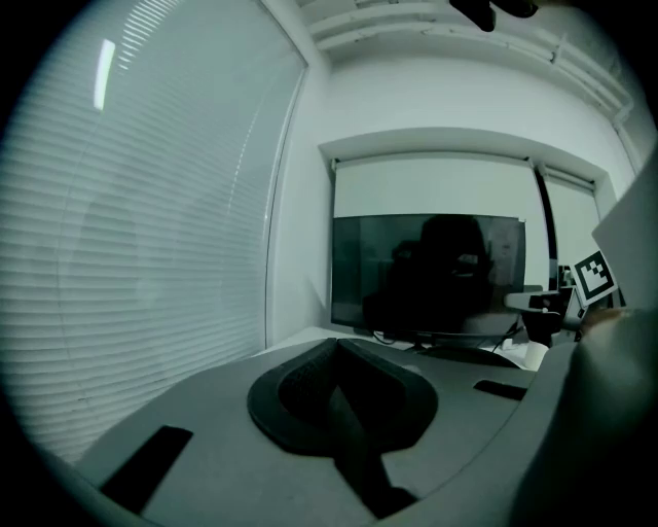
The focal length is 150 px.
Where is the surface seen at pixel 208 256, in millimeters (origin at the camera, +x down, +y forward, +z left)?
(-18, 344, 321)

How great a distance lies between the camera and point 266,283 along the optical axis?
52.6 centimetres

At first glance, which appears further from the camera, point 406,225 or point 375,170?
point 375,170

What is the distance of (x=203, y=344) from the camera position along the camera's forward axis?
0.316m

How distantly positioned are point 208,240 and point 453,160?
3.802ft

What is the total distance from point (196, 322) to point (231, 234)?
262mm

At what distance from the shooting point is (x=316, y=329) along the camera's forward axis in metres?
0.668

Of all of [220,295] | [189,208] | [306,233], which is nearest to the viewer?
[189,208]

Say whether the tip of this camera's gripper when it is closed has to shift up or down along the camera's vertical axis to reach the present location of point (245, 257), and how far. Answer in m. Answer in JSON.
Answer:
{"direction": "up", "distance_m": 0.071}

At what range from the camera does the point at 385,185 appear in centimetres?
77.0

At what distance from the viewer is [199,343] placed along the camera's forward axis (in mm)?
310

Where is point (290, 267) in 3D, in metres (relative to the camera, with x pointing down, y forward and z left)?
(0.015, 0.620, 0.166)

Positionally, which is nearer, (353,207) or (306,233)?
(306,233)

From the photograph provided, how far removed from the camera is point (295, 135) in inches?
22.99

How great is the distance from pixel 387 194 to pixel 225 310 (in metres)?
0.874

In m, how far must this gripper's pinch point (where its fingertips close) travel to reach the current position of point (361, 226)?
0.400

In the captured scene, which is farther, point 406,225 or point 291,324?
point 291,324

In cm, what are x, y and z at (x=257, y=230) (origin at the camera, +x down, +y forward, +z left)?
(-11.4, 49.1, 24.9)

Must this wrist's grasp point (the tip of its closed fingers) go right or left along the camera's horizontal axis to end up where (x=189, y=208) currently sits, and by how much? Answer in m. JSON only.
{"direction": "left", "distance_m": 0.349}

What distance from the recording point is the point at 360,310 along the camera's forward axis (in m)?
0.481

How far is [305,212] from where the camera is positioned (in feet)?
2.291

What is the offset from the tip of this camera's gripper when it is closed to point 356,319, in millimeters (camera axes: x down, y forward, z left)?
(130, 377, -74)

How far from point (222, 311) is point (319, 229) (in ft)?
1.909

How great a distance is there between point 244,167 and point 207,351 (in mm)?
558

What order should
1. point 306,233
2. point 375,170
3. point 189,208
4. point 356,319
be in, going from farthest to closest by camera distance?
1. point 375,170
2. point 306,233
3. point 356,319
4. point 189,208

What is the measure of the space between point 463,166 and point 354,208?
670 millimetres

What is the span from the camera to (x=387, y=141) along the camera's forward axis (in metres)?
0.689
